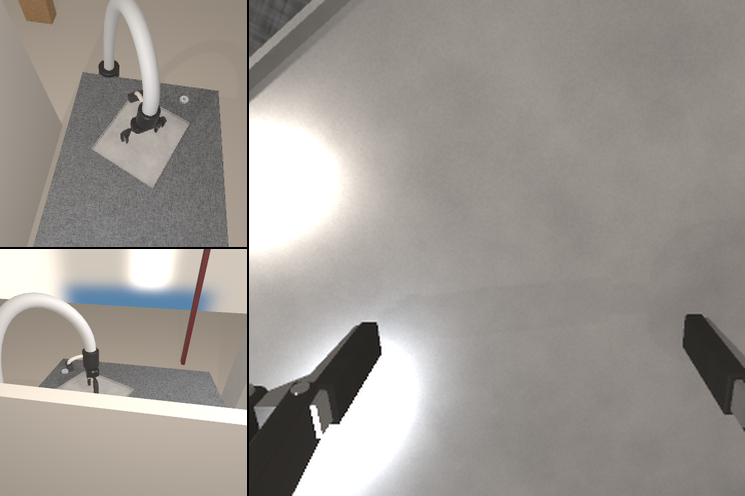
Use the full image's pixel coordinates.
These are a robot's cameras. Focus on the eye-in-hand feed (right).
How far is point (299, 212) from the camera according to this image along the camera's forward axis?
0.155 m

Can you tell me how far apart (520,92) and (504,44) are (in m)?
0.015

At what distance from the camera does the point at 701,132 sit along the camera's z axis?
0.134 m

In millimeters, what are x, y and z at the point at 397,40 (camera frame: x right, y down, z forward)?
(-30, -65, 134)

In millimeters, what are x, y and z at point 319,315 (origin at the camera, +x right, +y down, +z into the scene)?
(-65, 25, 166)

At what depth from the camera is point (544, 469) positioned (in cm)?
18.1

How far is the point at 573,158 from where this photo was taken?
14.1 centimetres

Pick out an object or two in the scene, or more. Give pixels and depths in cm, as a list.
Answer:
- tray [554, 227]: 14.8 cm

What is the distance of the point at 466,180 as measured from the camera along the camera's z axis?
14.6cm

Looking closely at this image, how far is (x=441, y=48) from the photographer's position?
13.4 cm

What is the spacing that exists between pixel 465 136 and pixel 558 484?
0.491 feet

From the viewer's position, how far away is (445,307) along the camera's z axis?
0.161 meters

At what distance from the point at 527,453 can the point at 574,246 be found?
9.3 centimetres

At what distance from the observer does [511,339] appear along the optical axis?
16.3cm
